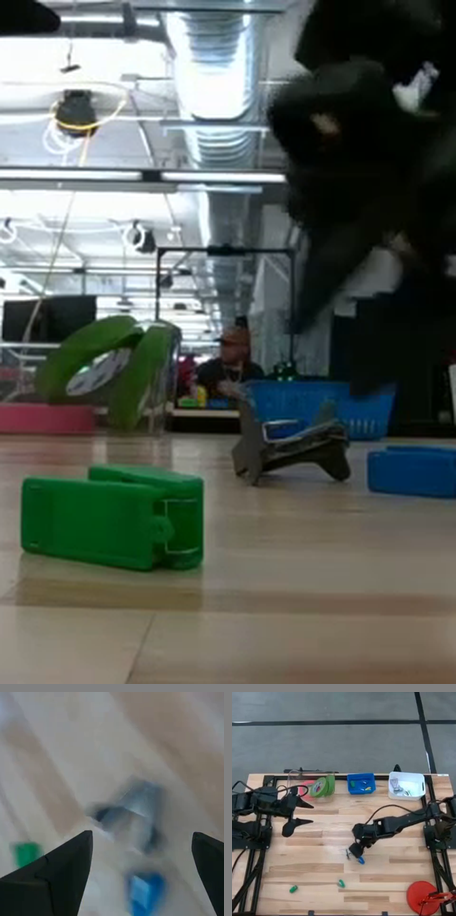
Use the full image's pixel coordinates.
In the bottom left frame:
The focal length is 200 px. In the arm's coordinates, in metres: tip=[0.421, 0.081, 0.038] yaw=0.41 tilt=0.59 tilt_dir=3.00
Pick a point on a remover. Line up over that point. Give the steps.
Remover: pixel (137, 807)
Spot straight below the gripper: (170, 826)
Error right in the picture ~ -0.024 m
Error up in the picture ~ 0.014 m
Picture right, in the arm's axes = (cos(yaw), sin(yaw)) = (cos(0.41), sin(0.41)) = (0.917, 0.399)
Picture up, in the arm's axes = (-sin(yaw), cos(yaw)) = (-0.399, 0.917)
Move = error right * picture right + error up * picture up = -0.024 * (0.917, 0.399) + 0.014 * (-0.399, 0.917) = (-0.028, 0.003) m
New position = tip + move = (0.421, 0.081) + (-0.028, 0.003) = (0.393, 0.084) m
Distance to move = sqrt((-0.028)**2 + 0.003**2) = 0.028 m
Lined up before moving (within 0.02 m)? 0.028 >= 0.02, so no
